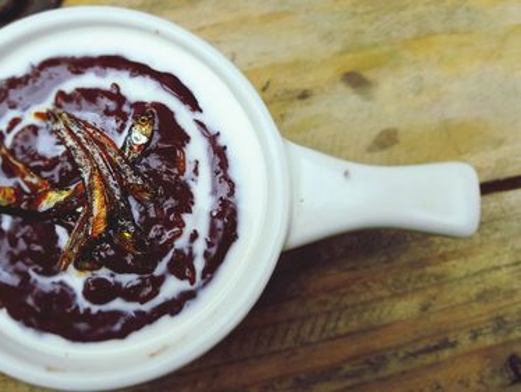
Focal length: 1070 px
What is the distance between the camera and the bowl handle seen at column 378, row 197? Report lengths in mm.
371 millimeters
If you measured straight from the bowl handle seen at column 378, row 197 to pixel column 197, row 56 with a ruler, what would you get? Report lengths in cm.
8.1 centimeters
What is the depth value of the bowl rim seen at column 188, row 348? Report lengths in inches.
14.3 inches
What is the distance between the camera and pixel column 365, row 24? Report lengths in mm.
445 millimeters
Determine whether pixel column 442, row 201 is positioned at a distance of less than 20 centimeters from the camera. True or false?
false
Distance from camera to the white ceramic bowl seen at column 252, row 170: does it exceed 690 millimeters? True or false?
false
